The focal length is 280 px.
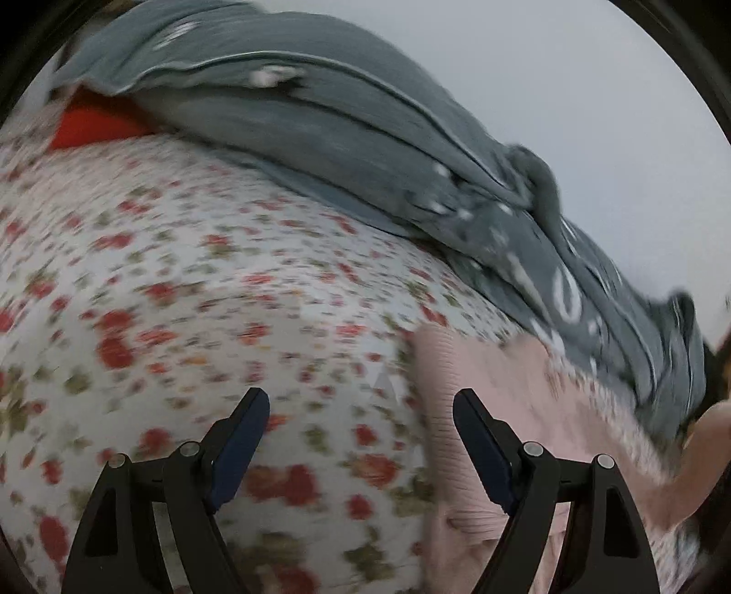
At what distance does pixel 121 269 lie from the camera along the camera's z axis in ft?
0.45

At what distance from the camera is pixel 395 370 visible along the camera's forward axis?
188 millimetres

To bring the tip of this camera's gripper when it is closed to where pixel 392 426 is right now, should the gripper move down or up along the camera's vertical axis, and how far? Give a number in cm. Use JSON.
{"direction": "down", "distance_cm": 2.8}

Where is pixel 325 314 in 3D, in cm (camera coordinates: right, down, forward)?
(-2.5, -0.2, 19.4)

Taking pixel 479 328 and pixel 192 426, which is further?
pixel 479 328

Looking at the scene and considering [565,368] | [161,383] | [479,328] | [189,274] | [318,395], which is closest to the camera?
[161,383]

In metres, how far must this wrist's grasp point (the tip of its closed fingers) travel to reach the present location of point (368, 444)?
0.03

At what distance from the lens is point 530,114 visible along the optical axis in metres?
0.46

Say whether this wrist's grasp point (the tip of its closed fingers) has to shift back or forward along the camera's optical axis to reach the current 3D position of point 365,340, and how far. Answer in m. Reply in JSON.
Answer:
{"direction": "forward", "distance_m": 0.064}

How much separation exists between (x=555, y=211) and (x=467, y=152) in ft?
0.59

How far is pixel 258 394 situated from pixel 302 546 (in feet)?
0.21

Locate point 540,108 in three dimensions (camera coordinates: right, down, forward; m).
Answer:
(0.450, -0.524, 0.444)

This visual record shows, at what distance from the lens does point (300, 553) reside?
78mm

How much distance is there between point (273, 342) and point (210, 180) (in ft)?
0.88

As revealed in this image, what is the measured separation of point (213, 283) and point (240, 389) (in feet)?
0.27

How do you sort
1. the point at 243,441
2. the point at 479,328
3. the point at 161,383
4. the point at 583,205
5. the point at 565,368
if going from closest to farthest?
the point at 243,441, the point at 161,383, the point at 479,328, the point at 565,368, the point at 583,205

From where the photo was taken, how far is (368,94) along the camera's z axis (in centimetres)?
25.8

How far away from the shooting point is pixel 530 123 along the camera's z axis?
0.48 meters

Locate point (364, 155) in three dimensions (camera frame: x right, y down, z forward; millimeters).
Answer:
(5, -200, 305)

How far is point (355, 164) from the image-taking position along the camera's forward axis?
31.4 cm

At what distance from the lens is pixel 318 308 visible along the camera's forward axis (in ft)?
0.64

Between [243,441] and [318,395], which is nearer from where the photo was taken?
[243,441]

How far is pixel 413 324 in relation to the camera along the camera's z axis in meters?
0.25

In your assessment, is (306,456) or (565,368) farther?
(565,368)

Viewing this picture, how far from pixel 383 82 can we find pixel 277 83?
0.427 ft

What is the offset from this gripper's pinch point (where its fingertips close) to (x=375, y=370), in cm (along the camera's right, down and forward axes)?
(0.9, -0.1, 4.8)

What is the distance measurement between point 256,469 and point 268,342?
2.95 inches
